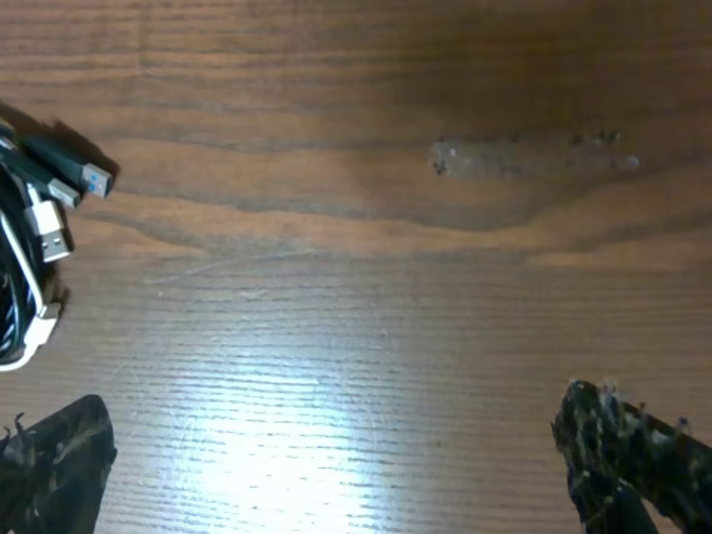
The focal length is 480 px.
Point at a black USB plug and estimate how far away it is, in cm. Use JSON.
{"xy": [80, 172], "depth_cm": 21.2}
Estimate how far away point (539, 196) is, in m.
0.197
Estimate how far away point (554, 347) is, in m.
0.202
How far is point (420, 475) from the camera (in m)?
0.215
